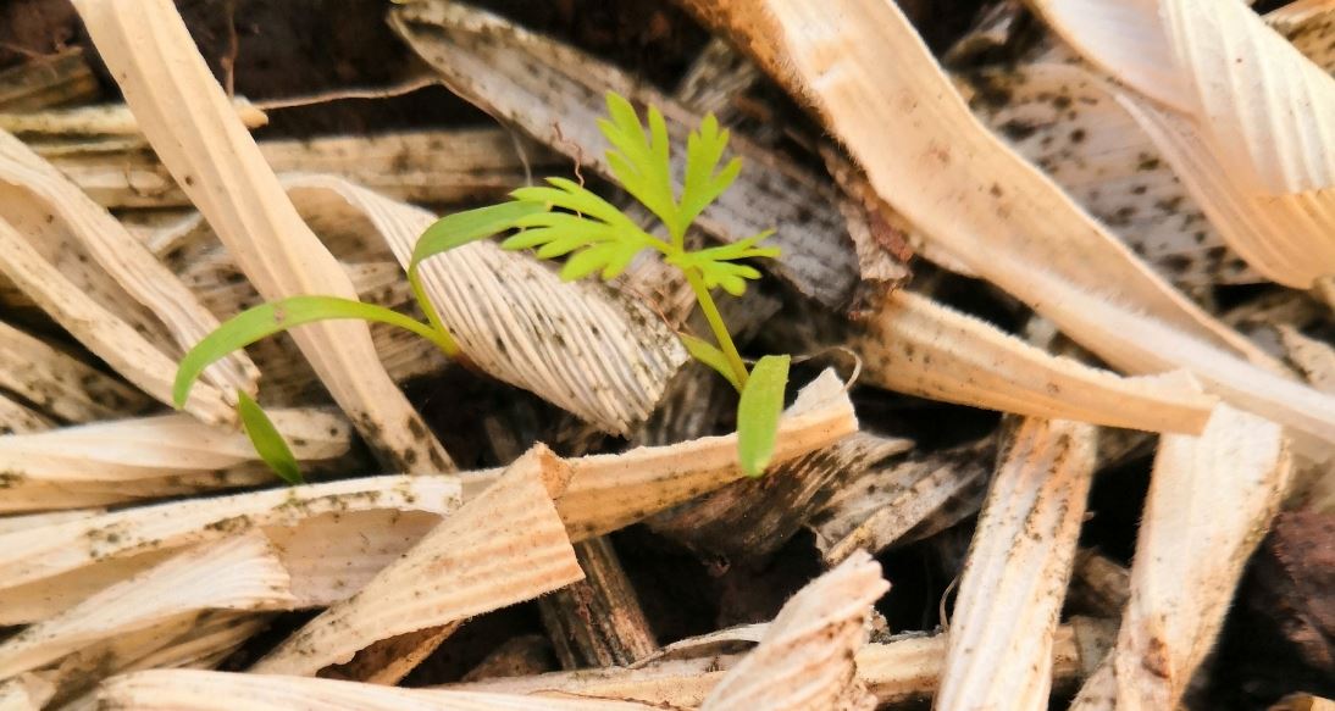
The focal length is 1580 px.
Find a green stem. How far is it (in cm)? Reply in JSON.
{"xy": [718, 327], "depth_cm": 11.3}
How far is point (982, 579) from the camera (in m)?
0.112
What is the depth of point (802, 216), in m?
0.124
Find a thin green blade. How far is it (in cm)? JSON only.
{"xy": [280, 323], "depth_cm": 10.8}
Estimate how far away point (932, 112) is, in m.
0.119
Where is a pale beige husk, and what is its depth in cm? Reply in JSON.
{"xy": [334, 156], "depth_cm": 12.8}
